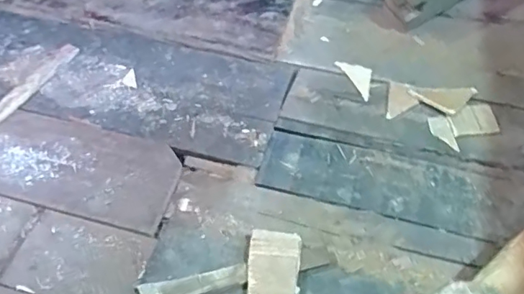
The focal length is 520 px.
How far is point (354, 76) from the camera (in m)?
0.81
